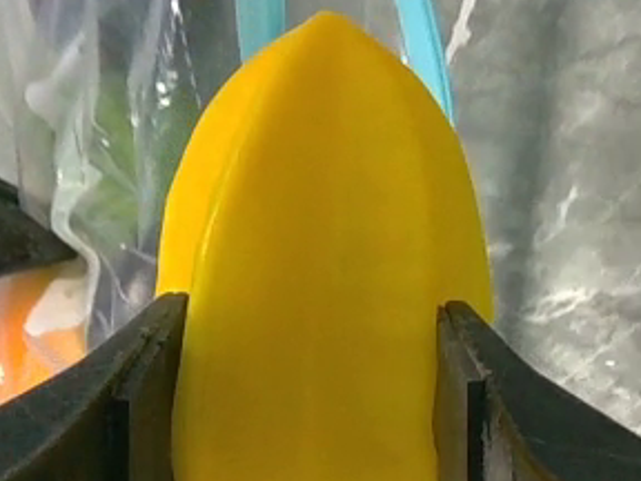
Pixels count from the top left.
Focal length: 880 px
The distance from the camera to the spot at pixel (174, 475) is 12.9 cm.
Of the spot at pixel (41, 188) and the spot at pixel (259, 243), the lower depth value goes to the spot at pixel (259, 243).
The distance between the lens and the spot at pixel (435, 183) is 14.5 cm.
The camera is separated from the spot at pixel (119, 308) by 30.6 cm.
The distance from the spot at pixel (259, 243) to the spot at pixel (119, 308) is 18.4 cm.
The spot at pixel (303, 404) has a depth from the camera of 13.2 cm.
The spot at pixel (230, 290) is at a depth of 13.1 cm.
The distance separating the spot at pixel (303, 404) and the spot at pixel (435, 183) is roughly 4.2 cm.
